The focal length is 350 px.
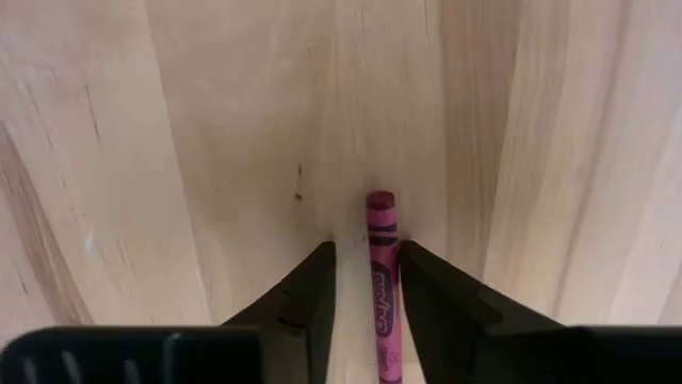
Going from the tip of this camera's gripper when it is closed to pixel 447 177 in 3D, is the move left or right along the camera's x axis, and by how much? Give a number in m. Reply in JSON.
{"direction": "right", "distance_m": 0.019}

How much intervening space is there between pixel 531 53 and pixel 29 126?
0.414 feet

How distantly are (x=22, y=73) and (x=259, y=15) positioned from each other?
5.9 cm

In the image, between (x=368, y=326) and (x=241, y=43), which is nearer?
(x=241, y=43)

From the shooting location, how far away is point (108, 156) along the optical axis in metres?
0.09

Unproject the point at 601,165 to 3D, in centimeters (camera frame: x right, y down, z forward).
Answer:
(7.2, -0.8, 9.3)

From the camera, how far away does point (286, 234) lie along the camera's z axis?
0.328ft

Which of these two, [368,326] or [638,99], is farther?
[368,326]

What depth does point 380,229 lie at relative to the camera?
95 millimetres

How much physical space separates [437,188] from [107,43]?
89mm

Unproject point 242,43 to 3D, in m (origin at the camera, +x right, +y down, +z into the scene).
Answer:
(-0.022, -0.035, 0.081)

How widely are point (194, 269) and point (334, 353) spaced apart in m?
0.06

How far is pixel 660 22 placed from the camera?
0.08 m

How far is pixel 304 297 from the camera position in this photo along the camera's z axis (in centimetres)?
6.8

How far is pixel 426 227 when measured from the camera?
0.327ft

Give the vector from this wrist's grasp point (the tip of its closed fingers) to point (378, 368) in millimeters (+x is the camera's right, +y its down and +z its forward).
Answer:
(3, 39, 5)

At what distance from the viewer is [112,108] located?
0.282ft

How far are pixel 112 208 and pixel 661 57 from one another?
14.7 cm

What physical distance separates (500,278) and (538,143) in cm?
4.3

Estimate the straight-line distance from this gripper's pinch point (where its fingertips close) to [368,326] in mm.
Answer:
25

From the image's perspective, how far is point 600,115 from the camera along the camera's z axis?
0.288 feet

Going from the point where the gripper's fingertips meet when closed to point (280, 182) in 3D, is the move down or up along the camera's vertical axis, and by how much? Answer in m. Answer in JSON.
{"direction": "up", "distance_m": 0.022}

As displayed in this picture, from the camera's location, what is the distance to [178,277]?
10.6cm

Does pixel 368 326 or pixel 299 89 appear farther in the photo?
pixel 368 326

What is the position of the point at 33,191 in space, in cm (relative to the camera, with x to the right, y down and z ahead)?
(-8.4, -0.1, 9.4)
